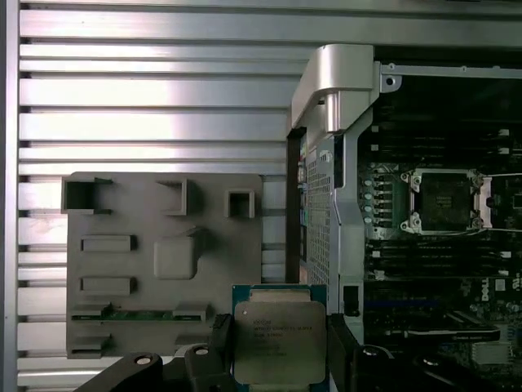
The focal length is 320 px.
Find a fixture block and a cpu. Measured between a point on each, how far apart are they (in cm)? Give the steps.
Fixture block: pixel (163, 261), depth ≈ 22.8 cm
Cpu: pixel (280, 336), depth ≈ 14.9 cm
Gap in the image plane ≈ 8.0 cm
Depth gap = 22.8 - 14.9 = 7.9 cm
Total distance = √(gap in the image plane² + depth gap²) = √(8.0² + 7.9²) = 11.2 cm
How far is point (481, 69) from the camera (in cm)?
21.6
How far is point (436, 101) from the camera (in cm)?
29.1
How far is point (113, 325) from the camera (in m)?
0.362
